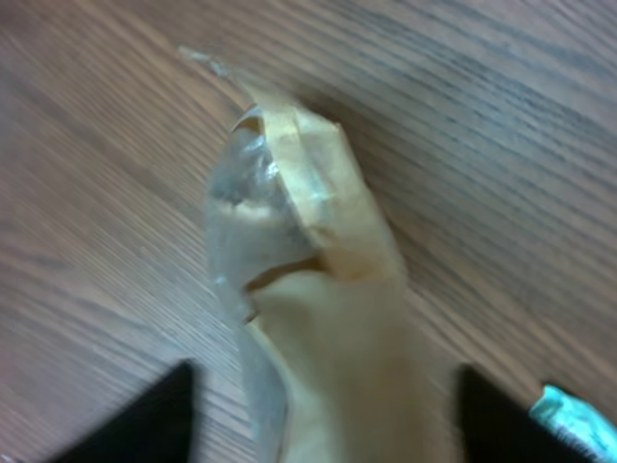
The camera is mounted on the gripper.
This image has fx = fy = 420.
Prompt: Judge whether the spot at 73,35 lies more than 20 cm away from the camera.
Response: Yes.

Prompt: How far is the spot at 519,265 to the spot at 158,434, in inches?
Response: Roughly 8.2 in.

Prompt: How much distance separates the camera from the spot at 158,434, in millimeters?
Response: The camera is 76 mm from the spot at 158,434.

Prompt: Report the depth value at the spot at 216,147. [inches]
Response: The depth is 9.9 in.

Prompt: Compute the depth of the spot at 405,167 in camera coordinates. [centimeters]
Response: The depth is 22.8 cm.

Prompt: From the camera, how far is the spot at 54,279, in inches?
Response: I'd estimate 11.9 in.

